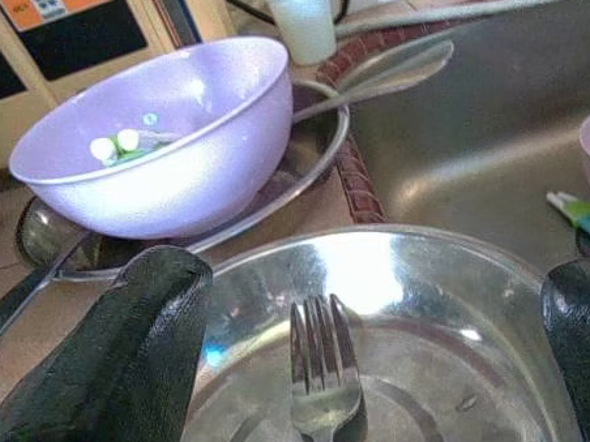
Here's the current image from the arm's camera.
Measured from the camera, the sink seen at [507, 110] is 44 centimeters away.
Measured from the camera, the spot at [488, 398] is 15 centimeters away.
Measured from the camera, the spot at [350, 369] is 17 centimeters away.
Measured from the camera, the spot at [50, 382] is 6 centimeters away.
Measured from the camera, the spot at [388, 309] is 18 centimeters away.
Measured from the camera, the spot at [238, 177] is 23 centimeters away.
